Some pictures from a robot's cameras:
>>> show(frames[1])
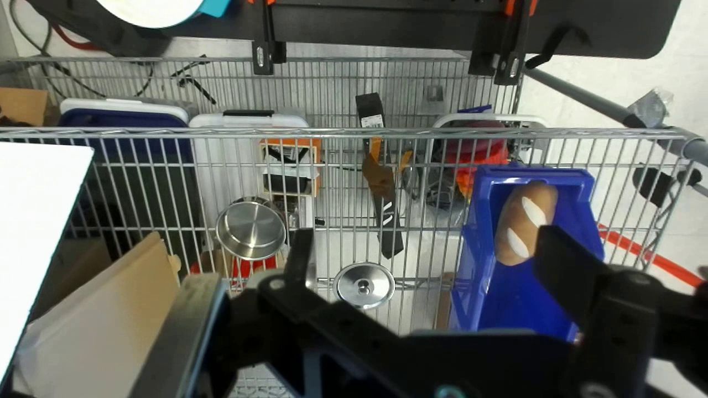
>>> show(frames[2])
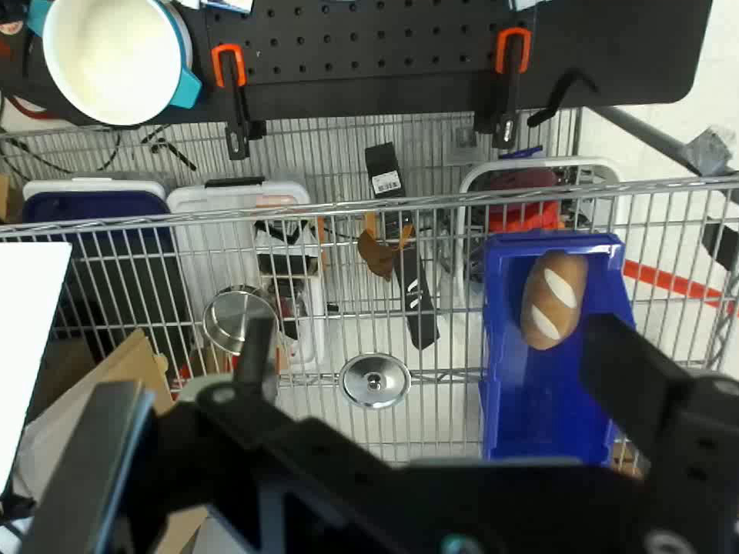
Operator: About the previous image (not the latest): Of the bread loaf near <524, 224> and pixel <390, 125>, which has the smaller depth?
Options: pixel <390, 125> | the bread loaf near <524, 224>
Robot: the bread loaf near <524, 224>
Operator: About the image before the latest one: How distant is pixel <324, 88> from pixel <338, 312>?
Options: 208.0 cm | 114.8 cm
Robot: 114.8 cm
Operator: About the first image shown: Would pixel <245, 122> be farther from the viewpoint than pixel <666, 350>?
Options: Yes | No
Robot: Yes
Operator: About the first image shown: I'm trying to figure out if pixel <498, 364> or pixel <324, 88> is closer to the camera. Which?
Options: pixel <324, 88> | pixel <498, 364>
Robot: pixel <498, 364>
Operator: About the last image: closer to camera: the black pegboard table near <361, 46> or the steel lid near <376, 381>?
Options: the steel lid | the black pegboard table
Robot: the black pegboard table
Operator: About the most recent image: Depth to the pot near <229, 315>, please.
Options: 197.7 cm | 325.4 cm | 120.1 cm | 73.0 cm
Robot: 73.0 cm
